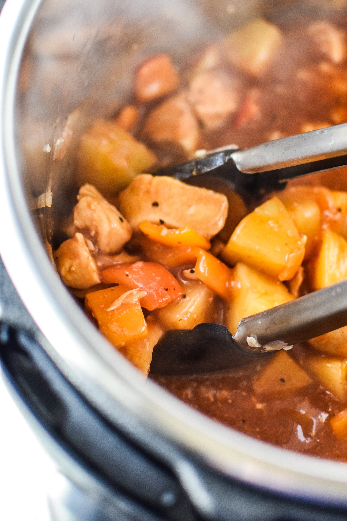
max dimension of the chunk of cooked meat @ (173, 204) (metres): 0.041
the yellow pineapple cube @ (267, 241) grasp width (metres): 0.025
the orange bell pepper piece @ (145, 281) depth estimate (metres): 0.208
